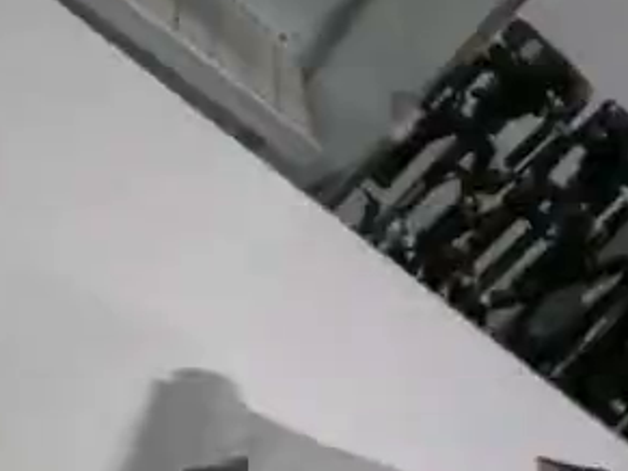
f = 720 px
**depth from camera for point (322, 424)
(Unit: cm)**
38.8cm.

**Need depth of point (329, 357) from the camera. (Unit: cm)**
45.1cm.

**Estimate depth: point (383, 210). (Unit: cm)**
130.9cm.

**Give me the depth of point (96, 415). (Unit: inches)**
11.1in.

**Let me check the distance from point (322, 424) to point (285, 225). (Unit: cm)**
20.6cm.

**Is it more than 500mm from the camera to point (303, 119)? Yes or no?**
Yes.

